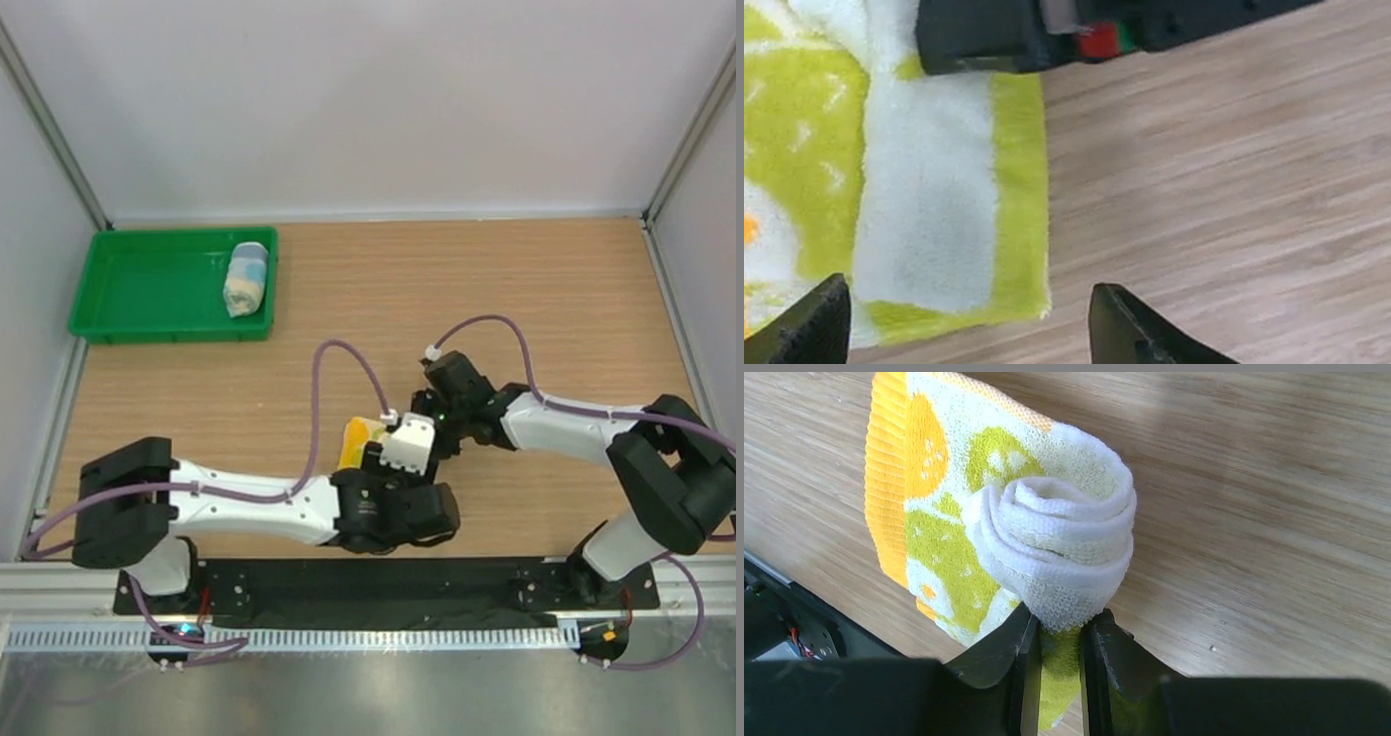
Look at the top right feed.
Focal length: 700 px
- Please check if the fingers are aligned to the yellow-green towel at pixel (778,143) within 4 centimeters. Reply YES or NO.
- NO
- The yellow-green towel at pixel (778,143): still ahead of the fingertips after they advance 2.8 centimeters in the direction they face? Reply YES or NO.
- YES
